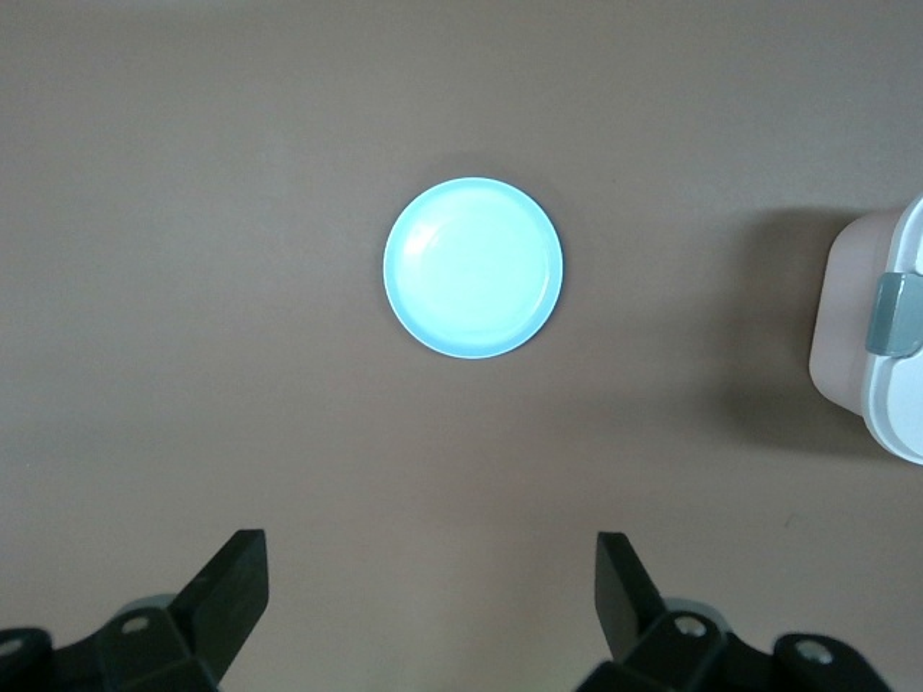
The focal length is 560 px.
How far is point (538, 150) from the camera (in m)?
0.572
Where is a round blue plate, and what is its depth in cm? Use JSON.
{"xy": [475, 267], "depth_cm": 58.9}
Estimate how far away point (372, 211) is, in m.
0.589
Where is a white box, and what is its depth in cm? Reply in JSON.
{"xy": [874, 348], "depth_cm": 44.0}
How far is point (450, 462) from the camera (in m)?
0.626
